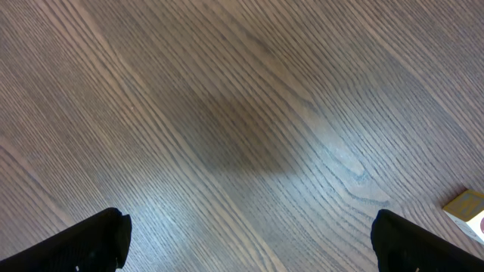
tool tip to the yellow cube at (464, 208) along axis (cm):
9.2
the yellow cube at (464, 208) offset left or right (cm; use signs: + is left):
-19.2
